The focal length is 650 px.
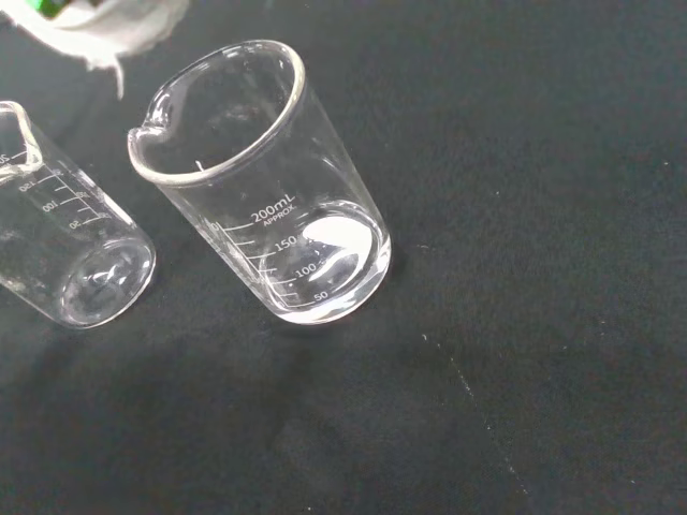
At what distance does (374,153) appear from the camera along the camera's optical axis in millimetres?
326

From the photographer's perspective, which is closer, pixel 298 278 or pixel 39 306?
pixel 298 278

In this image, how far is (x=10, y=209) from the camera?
279 mm

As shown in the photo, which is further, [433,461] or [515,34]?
[515,34]

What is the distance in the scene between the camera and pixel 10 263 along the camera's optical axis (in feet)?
0.95

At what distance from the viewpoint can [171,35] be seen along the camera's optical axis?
48.9cm

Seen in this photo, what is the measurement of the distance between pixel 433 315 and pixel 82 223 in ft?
0.56

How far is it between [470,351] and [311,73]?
21.8 cm

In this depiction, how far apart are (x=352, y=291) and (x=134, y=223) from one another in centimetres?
13.5

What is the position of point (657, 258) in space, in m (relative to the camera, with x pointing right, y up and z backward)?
(0.111, 0.000, -0.237)

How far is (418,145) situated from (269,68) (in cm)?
10.2

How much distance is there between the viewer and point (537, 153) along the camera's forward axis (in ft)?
0.94

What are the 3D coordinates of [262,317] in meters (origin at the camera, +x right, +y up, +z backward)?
(-0.037, -0.026, -0.290)

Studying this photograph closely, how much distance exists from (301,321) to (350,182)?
0.214 ft

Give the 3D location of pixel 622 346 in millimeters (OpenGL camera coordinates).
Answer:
(93, -29, -222)

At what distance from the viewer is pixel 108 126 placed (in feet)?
1.46

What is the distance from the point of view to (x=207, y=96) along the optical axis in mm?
253

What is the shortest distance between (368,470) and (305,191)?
0.10 metres

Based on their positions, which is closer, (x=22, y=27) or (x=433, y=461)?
(x=433, y=461)

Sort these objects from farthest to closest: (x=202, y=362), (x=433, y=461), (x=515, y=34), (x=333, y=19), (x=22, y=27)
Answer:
(x=22, y=27) > (x=333, y=19) > (x=515, y=34) > (x=202, y=362) > (x=433, y=461)

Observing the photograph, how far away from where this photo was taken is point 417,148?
318 mm

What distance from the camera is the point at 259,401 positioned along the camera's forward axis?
0.26 meters

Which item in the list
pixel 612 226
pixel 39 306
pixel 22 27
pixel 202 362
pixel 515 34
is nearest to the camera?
pixel 612 226
